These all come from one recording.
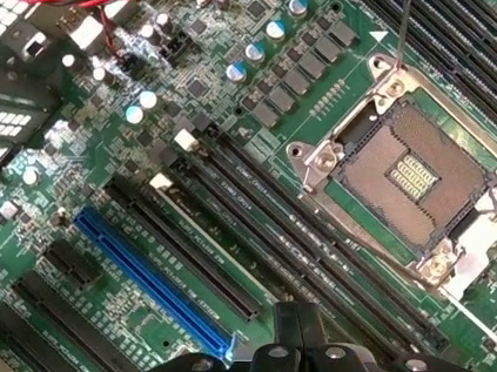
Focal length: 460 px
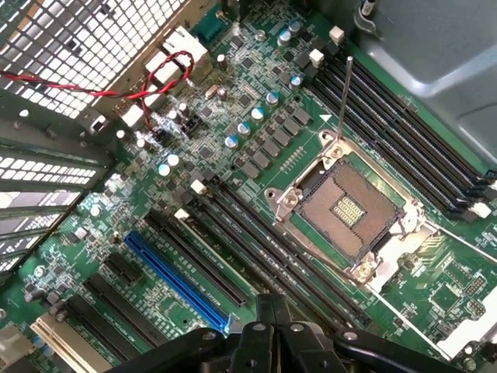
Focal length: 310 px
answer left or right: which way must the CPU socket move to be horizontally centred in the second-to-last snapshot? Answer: left
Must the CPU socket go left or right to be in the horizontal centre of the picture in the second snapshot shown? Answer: left
